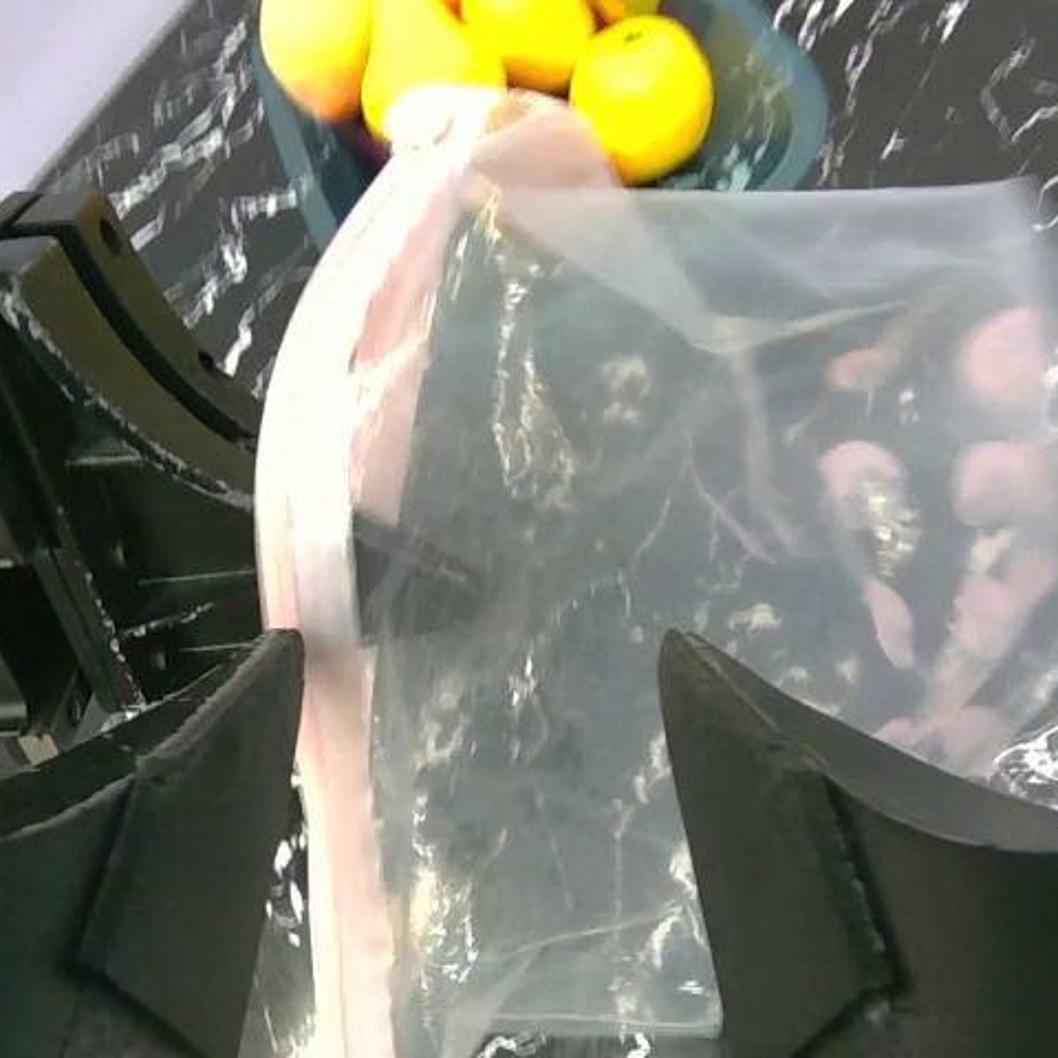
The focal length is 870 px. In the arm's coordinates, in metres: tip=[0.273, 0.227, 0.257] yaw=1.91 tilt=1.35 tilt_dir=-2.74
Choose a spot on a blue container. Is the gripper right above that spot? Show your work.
Blue container: pixel (772, 100)
Where the gripper would land: (646, 840)
Error right in the image ≈ 0.103 m
Error up in the image ≈ 0.357 m
Image right, in the arm's axes = (cos(yaw), sin(yaw)) = (cos(1.91), sin(1.91)) = (-0.333, 0.943)
Image up, in the arm's axes = (-sin(yaw), cos(yaw)) = (-0.943, -0.333)
Move = error right · image right + error up · image up = 0.103 · (-0.333, 0.943) + 0.357 · (-0.943, -0.333) = (-0.371, -0.022) m
New position = tip + move = (0.273, 0.227) + (-0.371, -0.022) = (-0.098, 0.205) m
Length of the move = √((-0.371)² + (-0.022)²) = 0.372 m
Lined up (within 0.02 m)? 0.372 ≥ 0.02, so no
